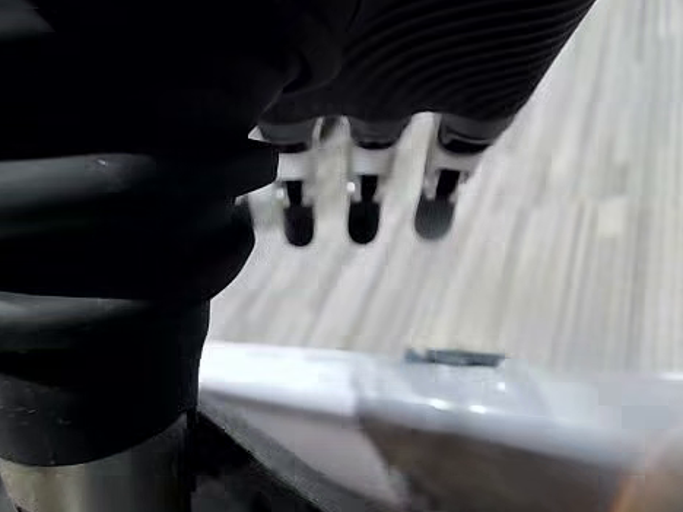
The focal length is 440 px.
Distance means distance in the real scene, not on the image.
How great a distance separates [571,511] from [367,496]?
4.7 centimetres

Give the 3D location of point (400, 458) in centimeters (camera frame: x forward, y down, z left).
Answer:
(10.2, 4.7, -1.4)

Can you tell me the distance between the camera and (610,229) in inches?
28.33

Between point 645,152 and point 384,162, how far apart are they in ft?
2.68

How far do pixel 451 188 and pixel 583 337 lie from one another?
577mm

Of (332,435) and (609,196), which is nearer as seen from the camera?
(332,435)

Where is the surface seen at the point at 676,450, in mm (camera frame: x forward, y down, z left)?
(71, 30, -51)

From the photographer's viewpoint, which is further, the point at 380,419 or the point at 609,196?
the point at 609,196

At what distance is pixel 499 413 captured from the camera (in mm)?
82

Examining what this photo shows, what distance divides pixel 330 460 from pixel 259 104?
91 mm

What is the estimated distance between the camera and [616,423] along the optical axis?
2.90 inches

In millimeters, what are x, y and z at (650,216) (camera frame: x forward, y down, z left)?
(703, -56, -453)

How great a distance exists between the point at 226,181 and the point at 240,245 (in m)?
0.01

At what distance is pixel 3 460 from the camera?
6.1 cm

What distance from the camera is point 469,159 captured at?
132mm

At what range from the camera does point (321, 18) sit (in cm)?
6.4

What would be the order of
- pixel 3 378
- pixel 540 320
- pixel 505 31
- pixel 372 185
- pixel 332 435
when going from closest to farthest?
pixel 3 378 < pixel 505 31 < pixel 332 435 < pixel 372 185 < pixel 540 320

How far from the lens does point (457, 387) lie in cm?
8.4

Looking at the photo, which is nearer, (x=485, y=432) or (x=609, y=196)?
(x=485, y=432)

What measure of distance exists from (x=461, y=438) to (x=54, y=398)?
69 mm

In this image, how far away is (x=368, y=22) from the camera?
0.234 ft

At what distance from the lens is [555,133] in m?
0.93

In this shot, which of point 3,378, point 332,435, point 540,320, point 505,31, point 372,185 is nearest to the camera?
point 3,378
